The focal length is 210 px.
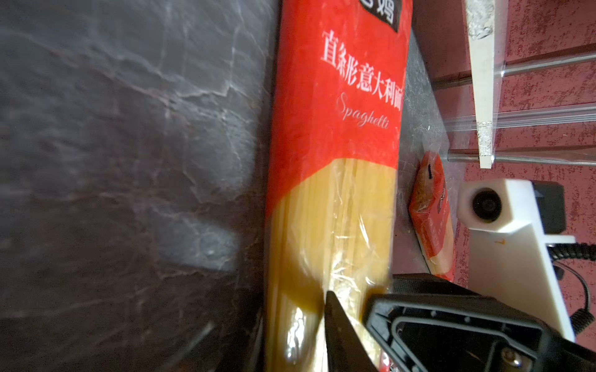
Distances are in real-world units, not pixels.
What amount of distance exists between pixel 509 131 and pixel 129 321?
933 mm

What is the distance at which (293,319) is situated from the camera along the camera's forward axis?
7.9 cm

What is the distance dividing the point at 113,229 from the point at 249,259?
0.161 feet

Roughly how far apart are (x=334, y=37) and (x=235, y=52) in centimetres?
4.0

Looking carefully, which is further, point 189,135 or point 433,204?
point 433,204

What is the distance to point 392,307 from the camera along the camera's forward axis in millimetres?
102

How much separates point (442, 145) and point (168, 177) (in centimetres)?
43.1

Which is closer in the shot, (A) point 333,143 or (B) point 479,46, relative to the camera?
(A) point 333,143

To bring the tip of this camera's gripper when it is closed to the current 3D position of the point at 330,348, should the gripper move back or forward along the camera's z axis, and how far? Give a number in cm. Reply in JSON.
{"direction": "back", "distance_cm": 1.8}

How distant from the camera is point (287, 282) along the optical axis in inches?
3.11

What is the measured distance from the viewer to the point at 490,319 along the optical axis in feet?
0.331

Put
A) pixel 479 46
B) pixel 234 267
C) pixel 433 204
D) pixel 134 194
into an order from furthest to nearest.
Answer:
pixel 433 204
pixel 479 46
pixel 234 267
pixel 134 194

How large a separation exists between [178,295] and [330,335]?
0.182ft

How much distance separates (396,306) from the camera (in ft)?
0.335

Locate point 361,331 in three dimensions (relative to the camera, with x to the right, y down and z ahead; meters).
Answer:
(0.032, 0.068, 0.103)

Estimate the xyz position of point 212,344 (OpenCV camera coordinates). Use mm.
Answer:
(-32, 58, 82)

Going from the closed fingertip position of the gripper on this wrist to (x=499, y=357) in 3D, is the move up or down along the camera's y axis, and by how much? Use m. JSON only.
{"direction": "down", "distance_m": 0.024}

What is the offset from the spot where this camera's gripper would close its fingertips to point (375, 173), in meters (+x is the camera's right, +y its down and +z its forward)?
(0.040, -0.056, 0.008)

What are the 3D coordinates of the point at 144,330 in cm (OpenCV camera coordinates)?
(-4.7, 4.2, 6.5)

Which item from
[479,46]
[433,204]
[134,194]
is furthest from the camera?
[433,204]

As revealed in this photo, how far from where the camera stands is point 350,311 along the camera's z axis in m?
0.098

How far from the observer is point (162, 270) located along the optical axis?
0.221 feet

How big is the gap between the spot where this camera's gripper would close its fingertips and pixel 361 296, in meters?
0.034

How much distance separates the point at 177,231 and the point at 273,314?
4.5 cm

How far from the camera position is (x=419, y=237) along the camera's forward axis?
270mm

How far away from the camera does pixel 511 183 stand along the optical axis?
0.126 metres

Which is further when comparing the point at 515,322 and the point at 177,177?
the point at 515,322
